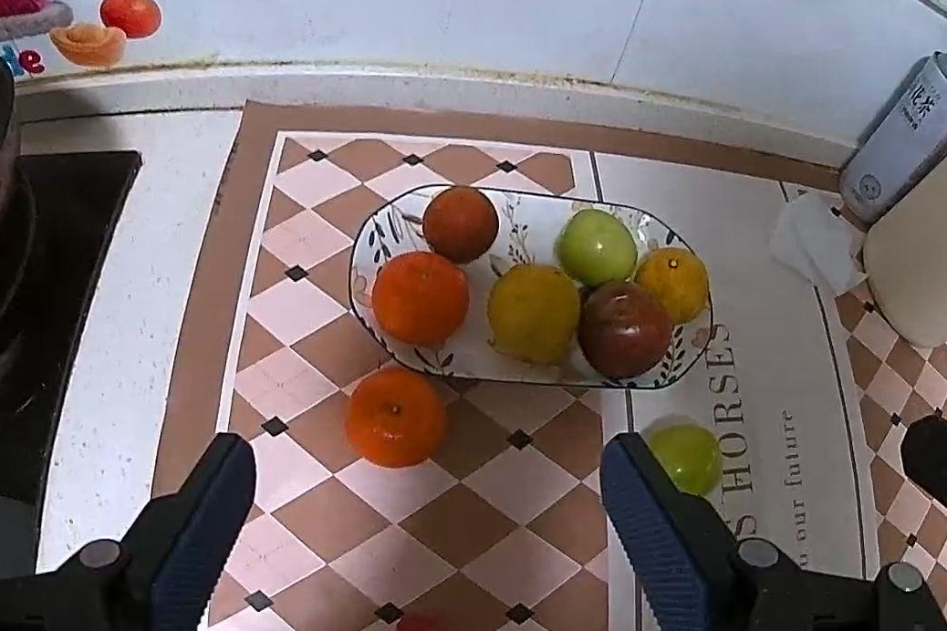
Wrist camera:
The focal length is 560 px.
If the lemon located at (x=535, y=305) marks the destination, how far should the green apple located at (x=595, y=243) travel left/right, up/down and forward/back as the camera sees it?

5.1 centimeters left, 4.2 centimeters down, 3.3 centimeters back

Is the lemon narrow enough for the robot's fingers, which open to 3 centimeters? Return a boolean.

false

